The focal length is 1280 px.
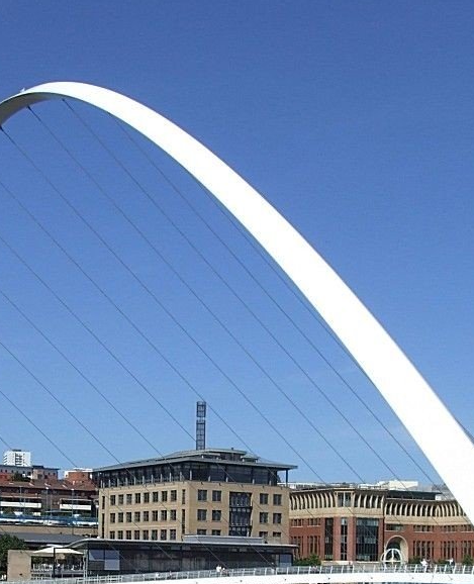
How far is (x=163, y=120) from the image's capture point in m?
41.2

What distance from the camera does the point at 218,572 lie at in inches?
2603

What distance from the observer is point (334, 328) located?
112 ft

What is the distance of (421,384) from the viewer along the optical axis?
32.3 metres

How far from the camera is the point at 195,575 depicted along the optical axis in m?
69.8

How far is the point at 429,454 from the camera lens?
31.2 m

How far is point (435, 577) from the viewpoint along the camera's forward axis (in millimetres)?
55194
